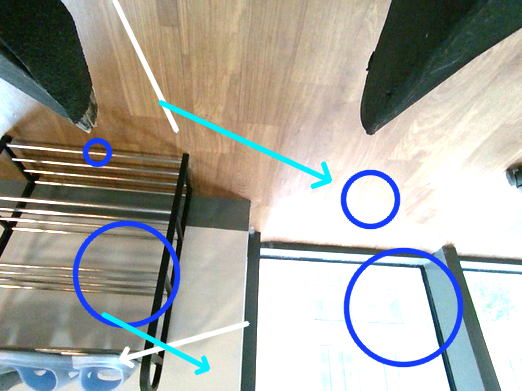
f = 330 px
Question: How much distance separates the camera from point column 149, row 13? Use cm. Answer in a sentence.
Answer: Point column 149, row 13 appears at a camera distance of 59.4cm.

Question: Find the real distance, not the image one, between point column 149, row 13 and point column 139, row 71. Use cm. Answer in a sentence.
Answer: In the real scene, point column 149, row 13 and point column 139, row 71 are separated by 13.6cm, point to point.

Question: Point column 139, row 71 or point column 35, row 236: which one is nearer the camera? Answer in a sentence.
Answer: In the depth comparison of point column 139, row 71 and point column 35, row 236, the closer one is point column 139, row 71.

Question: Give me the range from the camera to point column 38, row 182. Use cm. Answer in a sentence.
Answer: The range from the camera to point column 38, row 182 is 104.4cm.

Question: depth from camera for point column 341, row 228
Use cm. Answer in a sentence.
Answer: The distance from the camera to point column 341, row 228 is 135.0cm.

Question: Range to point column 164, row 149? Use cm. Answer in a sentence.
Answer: The camera sees point column 164, row 149 at a depth of 91.0cm.

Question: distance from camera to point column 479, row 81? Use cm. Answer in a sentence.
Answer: From where the picture was taken, point column 479, row 81 is about 70.8cm away.

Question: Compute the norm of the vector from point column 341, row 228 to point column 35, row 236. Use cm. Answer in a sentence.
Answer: Point column 35, row 236 lies at a distance from point column 341, row 228 of about 110.9cm.

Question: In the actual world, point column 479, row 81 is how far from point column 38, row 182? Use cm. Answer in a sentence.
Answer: Point column 38, row 182 lies at a distance from point column 479, row 81 of about 126.4cm.

